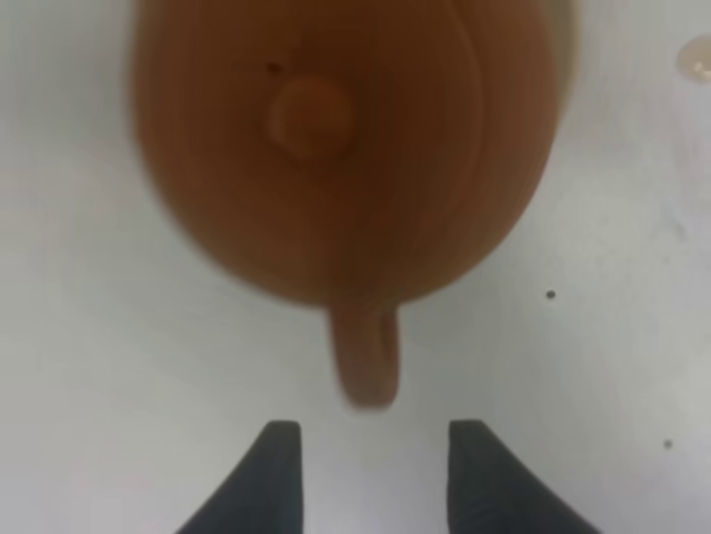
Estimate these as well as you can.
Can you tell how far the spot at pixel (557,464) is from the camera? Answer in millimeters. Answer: The spot at pixel (557,464) sits about 191 mm away.
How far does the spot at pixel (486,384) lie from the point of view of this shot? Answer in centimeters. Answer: Close to 18.2 cm.
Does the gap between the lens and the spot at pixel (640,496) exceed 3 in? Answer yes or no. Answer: yes
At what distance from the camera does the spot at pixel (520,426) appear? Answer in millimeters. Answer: Approximately 187 mm.
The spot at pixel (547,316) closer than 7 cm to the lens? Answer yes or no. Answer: no
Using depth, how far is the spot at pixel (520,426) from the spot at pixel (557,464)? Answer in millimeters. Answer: That's roughly 17 mm.
